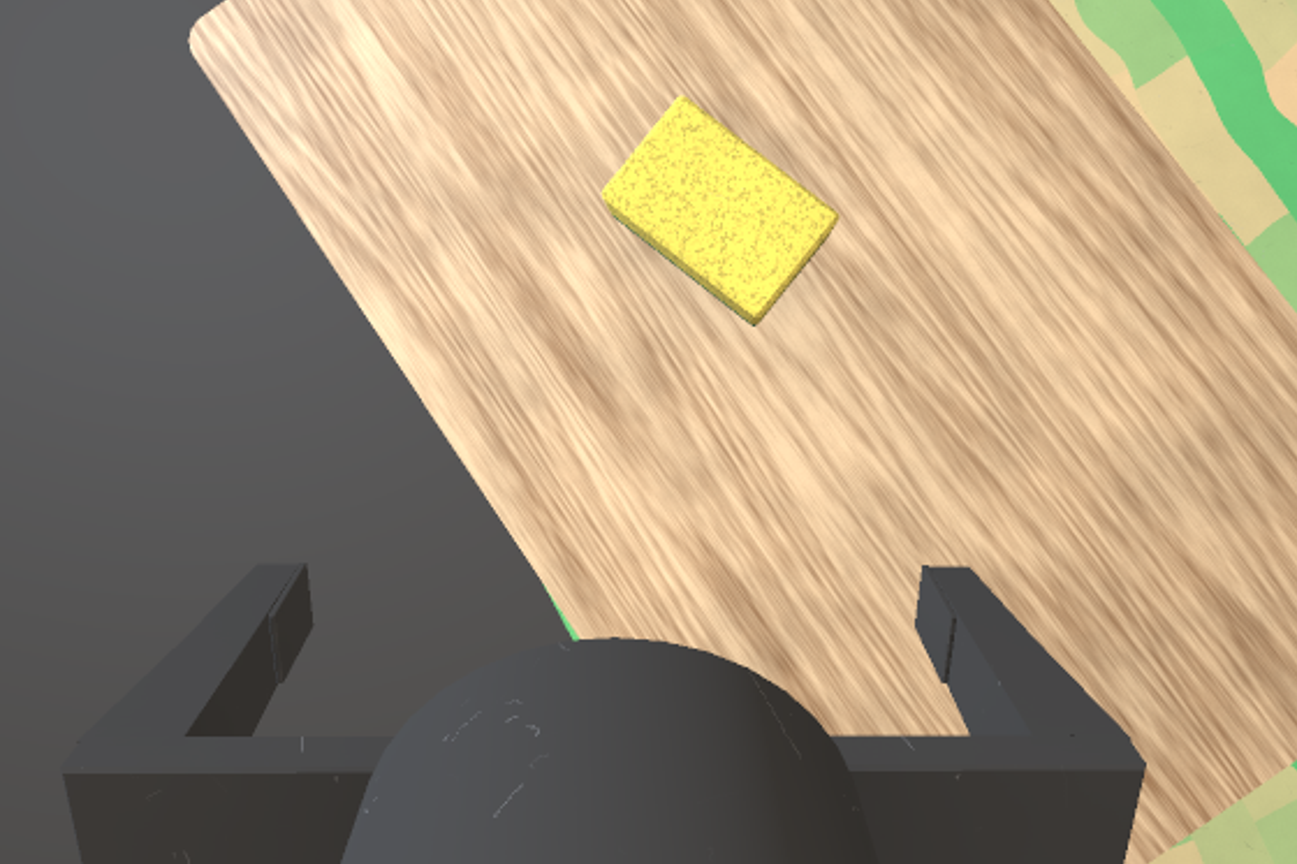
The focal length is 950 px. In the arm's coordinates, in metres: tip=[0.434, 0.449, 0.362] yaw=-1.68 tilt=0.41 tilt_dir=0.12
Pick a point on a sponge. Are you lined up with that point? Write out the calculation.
Sponge: at (719, 209)
Where the gripper would land: (680, 485)
Error right in the image ~ 0.018 m
Error up in the image ~ 0.121 m
Image right, in the arm's axes = (cos(yaw), sin(yaw)) = (cos(-1.68), sin(-1.68)) = (-0.109, -0.994)
Image up, in the arm's axes = (-sin(yaw), cos(yaw)) = (0.994, -0.109)
Move = error right * image right + error up * image up = 0.018 * (-0.109, -0.994) + 0.121 * (0.994, -0.109) = (0.118, -0.031) m
Target = tip + move = (0.434, 0.449) + (0.118, -0.031) = (0.552, 0.418) m
Distance to move = sqrt(0.118**2 + (-0.031)**2) = 0.122 m
Lined up (within 0.02 m)? 0.122 >= 0.02, so no
